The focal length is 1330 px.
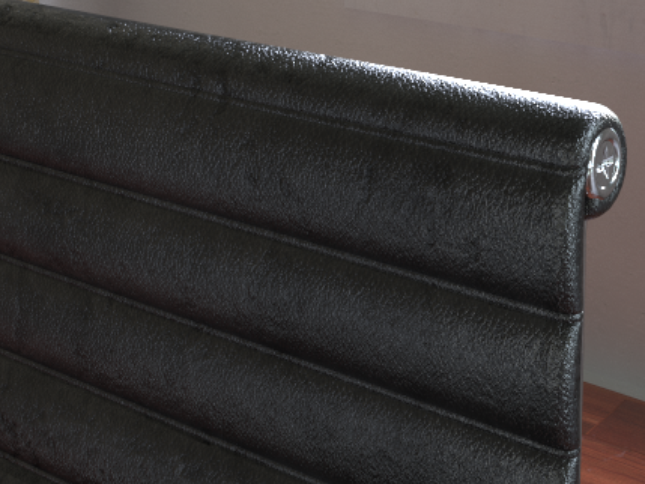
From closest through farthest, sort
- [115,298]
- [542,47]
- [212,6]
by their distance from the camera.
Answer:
[115,298] → [542,47] → [212,6]

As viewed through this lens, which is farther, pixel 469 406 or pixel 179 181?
pixel 179 181

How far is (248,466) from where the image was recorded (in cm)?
58

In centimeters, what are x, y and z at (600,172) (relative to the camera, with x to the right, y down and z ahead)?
(10, -2, 47)

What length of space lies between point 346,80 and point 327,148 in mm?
27

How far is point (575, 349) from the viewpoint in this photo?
18.8 inches

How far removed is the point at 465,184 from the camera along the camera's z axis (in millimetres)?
483

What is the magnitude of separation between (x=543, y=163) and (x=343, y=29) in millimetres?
2087

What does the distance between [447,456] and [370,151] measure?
0.40 feet

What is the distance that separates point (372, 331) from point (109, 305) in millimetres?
152

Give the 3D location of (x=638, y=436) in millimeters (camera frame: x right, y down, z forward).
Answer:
(511, 317, 2194)

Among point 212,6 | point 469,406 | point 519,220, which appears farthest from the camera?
point 212,6

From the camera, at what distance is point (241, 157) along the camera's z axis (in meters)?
0.54

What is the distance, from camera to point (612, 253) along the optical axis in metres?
2.32

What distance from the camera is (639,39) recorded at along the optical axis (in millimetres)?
2156

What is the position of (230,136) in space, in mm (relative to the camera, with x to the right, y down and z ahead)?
(-38, -43, 543)

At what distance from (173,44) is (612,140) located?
0.19 m

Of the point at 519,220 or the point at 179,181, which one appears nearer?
the point at 519,220

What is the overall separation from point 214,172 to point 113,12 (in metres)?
2.40

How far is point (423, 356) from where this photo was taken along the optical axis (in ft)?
1.67

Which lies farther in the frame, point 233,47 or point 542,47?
point 542,47

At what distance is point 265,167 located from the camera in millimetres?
535

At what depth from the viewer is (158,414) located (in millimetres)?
612
